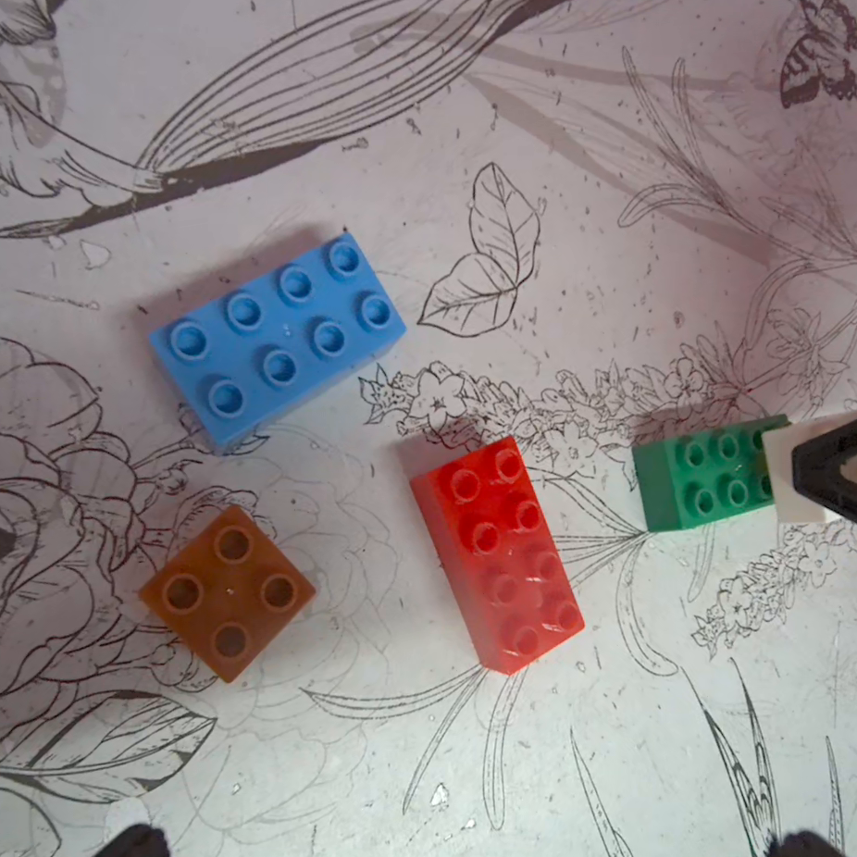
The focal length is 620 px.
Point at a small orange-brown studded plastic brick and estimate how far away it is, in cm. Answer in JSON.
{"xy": [229, 589], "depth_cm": 16.1}
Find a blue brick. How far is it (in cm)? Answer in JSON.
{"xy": [285, 335], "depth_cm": 17.3}
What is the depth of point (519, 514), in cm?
19.4
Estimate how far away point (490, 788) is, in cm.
20.7
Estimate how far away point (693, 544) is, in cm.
24.8
